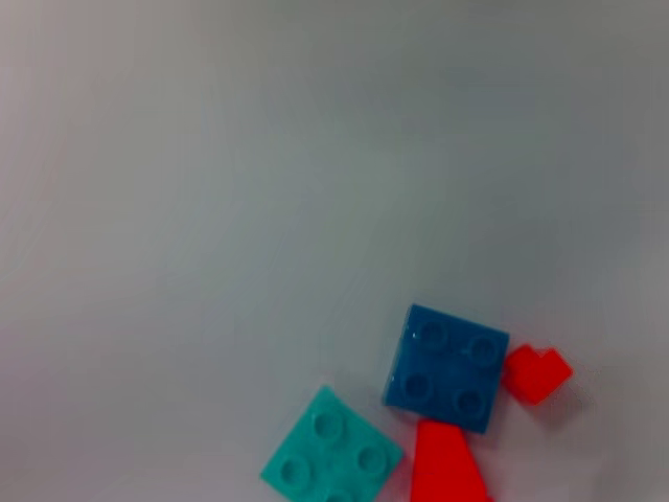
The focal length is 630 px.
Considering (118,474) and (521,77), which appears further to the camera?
(521,77)

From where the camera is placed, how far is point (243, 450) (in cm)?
19.3

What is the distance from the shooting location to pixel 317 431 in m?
0.185

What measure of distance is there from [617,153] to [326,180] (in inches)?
3.91

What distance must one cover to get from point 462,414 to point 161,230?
0.360 feet

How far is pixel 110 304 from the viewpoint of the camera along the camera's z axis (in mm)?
200

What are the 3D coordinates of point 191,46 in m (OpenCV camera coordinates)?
(-0.051, -0.071, 0.218)

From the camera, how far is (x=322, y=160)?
0.697 feet

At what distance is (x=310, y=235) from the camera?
0.207 metres

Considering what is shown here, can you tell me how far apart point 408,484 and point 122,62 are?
16.6cm

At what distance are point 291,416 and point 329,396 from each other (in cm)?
1.5

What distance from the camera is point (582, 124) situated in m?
0.218

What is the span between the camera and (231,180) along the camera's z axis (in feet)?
0.688

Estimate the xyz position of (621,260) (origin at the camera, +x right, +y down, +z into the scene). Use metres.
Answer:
(0.092, 0.002, 0.210)

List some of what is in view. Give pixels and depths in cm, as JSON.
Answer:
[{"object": "red wedge", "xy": [446, 469], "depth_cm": 17.7}, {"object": "blue block", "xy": [448, 366], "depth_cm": 18.8}, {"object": "teal block", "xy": [331, 455], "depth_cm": 18.3}]

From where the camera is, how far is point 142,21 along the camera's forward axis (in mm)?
219

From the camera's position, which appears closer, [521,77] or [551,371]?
[551,371]
